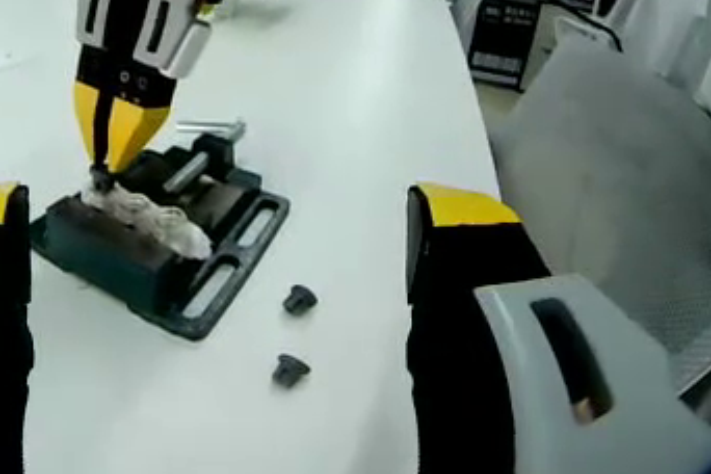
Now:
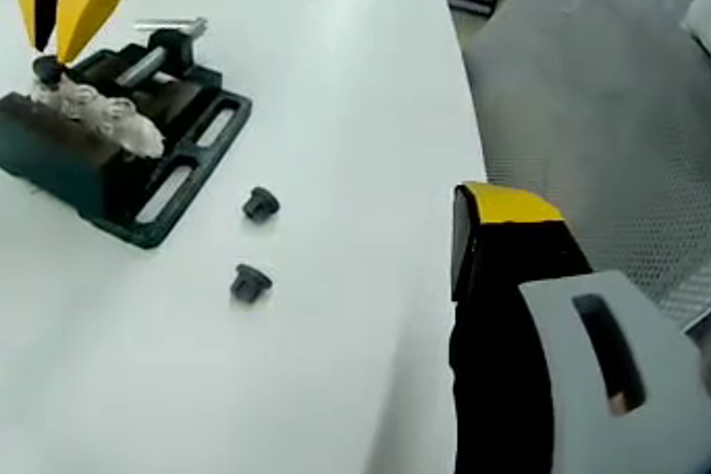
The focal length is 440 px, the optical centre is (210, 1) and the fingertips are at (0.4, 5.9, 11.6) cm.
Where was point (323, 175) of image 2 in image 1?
[356, 268]
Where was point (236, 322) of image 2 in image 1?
[276, 405]
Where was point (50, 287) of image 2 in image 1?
[100, 374]
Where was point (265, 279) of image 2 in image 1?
[304, 367]
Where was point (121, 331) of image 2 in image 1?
[169, 413]
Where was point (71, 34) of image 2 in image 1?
[123, 149]
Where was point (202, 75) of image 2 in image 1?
[243, 178]
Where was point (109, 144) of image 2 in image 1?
[162, 249]
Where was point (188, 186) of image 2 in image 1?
[231, 283]
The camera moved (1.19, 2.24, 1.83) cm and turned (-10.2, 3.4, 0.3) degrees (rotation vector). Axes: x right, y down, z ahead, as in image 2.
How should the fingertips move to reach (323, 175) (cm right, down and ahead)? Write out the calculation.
In image 1: (356, 268)
Lens distortion: too large to triangulate
Estimated depth: about 26.6 cm
Right of the camera: about 7.4 cm
Down from the camera: about 11.4 cm
Offset = (right, down, depth) - fingertips = (7.4, 11.4, 26.6) - (0.4, 5.9, 11.6) = (7.0, 5.5, 15.0) cm
Would closing now pinch that exact spot? no
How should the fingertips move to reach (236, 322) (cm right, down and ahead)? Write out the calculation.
In image 1: (276, 405)
Lens distortion: too large to triangulate
Estimated depth: about 16.3 cm
Right of the camera: about 1.2 cm
Down from the camera: about 14.8 cm
Offset = (right, down, depth) - fingertips = (1.2, 14.8, 16.3) - (0.4, 5.9, 11.6) = (0.8, 8.9, 4.7) cm
Would closing now pinch that exact spot? no
